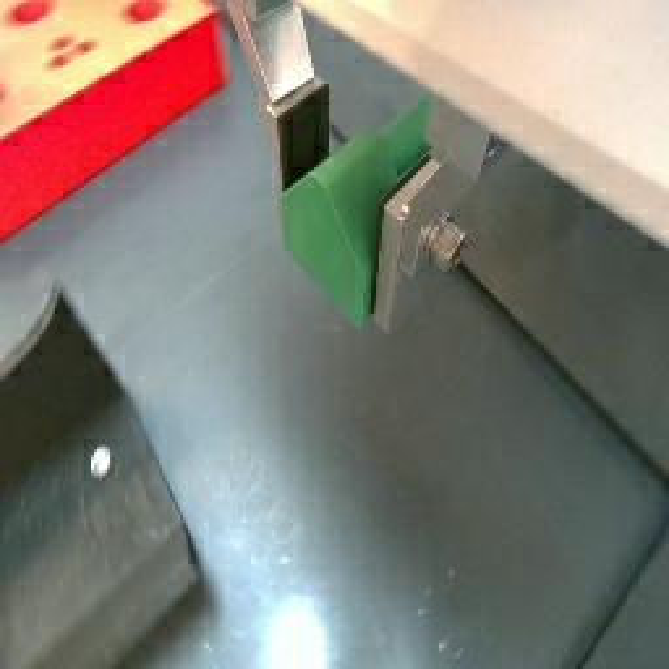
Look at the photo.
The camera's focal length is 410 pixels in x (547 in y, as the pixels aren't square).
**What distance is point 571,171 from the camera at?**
6.6 centimeters.

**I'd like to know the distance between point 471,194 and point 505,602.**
18.0 centimeters.

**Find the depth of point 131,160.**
33.0 centimeters.

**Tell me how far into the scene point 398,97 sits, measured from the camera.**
29.7 centimeters.

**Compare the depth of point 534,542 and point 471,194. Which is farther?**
Point 471,194.

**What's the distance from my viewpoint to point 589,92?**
6.1 centimeters.

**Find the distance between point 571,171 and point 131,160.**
34.2 centimeters.

